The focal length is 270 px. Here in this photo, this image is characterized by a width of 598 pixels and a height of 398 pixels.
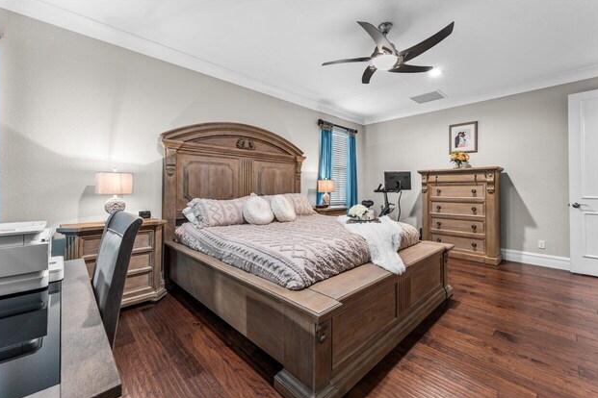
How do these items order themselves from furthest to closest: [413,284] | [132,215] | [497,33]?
[497,33]
[413,284]
[132,215]

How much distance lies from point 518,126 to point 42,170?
601 centimetres

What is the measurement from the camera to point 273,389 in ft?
5.19

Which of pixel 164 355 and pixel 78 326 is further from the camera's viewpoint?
pixel 164 355

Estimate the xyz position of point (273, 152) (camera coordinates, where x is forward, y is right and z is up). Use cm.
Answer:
(422, -41, 73)

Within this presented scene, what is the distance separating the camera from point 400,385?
5.31 ft

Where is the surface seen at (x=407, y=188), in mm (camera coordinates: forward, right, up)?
(5316, 2141, 201)

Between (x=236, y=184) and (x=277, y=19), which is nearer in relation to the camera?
(x=277, y=19)

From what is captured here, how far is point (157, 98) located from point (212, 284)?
2.26 metres

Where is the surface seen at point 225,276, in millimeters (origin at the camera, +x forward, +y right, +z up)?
(2067, -558, -590)

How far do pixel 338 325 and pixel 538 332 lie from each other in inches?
72.2

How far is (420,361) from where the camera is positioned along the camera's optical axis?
1.84m

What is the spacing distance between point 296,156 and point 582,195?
13.0 feet

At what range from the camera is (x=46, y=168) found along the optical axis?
2.47 metres

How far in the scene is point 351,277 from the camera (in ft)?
6.17

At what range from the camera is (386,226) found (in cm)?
249

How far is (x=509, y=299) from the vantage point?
110 inches

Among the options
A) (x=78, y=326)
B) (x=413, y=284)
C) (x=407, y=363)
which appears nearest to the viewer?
(x=78, y=326)

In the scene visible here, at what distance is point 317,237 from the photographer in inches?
86.7

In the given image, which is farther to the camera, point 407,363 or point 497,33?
point 497,33

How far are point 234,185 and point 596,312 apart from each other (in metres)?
4.04

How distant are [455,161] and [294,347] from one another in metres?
4.24

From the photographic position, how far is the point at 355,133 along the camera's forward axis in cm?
578
